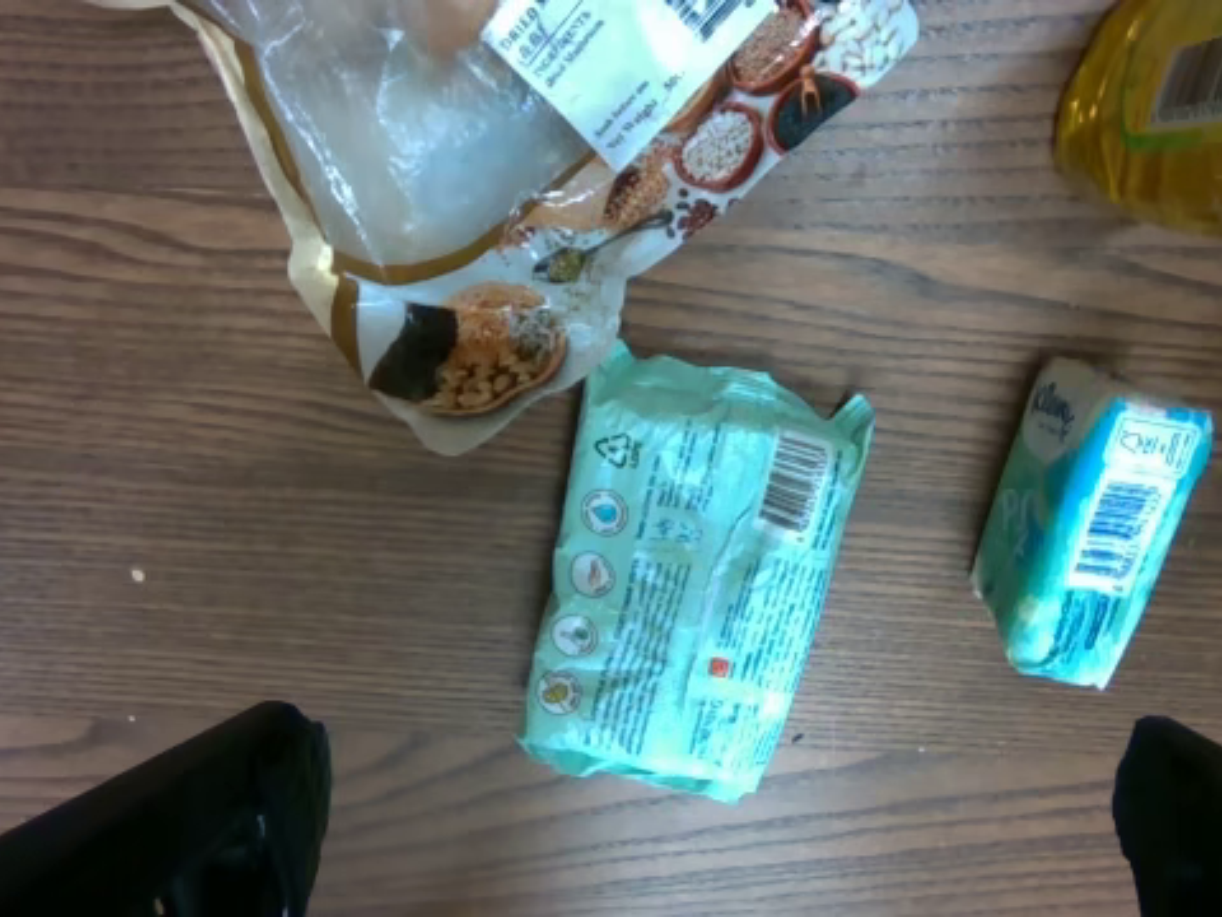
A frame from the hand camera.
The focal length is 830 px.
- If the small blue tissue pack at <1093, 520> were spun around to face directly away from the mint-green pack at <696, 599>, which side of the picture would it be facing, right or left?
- Right.
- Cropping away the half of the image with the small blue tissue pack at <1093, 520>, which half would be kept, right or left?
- Left.
